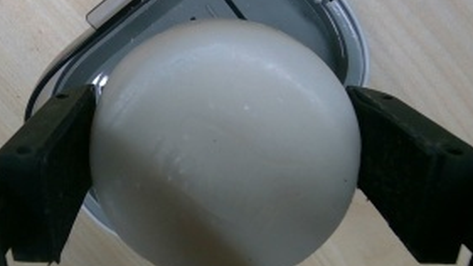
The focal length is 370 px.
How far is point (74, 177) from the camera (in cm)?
8.0
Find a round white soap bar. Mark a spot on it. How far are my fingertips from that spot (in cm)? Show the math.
Where the fingertips would meet: pixel (216, 106), depth ≈ 11.2 cm
Round white soap bar: pixel (224, 154), depth ≈ 7.8 cm
Ahead = object depth − fingertip depth = 7.8 − 11.2 = -3.4 cm
Right of the fingertips ≈ -0.1 cm
Down from the fingertips ≈ 0.8 cm
Total distance = √(ahead² + right² + down²) = √((-3.4)² + (-0.1)² + 0.8²) = 3.5 cm
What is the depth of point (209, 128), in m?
0.08
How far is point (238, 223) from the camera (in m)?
0.08
